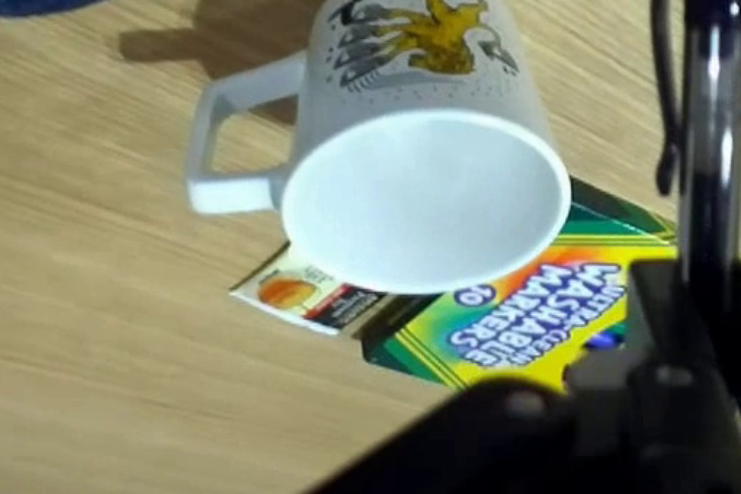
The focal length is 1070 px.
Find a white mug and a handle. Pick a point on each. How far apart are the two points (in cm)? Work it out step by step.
White mug: at (420, 188), depth ≈ 36.7 cm
Handle: at (227, 192), depth ≈ 37.5 cm
Difference across the image ≈ 6.9 cm
Depth difference = 37.5 - 36.7 = 0.8 cm
Straight-line distance = √(difference across the image² + depth difference²) = √(6.9² + 0.8²) = 6.9 cm
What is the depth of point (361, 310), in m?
0.551
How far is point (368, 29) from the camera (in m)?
0.350
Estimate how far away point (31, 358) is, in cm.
55.6
